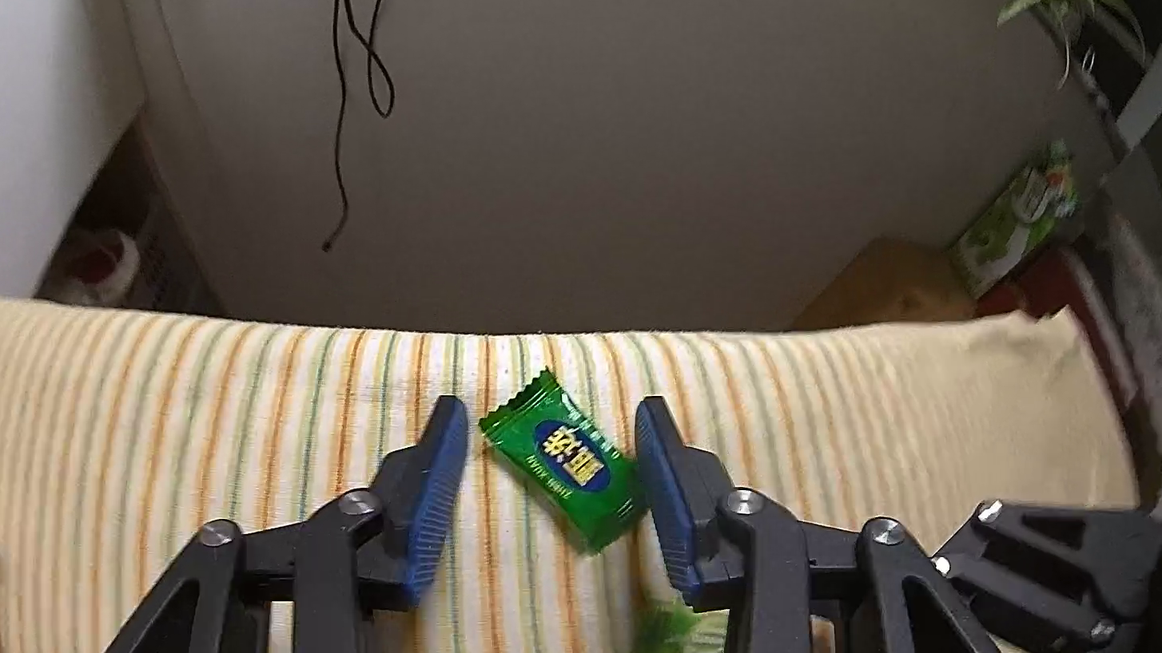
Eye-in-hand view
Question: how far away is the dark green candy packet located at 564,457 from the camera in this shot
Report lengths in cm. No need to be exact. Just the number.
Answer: 12

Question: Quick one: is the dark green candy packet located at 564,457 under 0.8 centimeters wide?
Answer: No.

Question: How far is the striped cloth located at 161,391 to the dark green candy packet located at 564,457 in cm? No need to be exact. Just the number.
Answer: 12

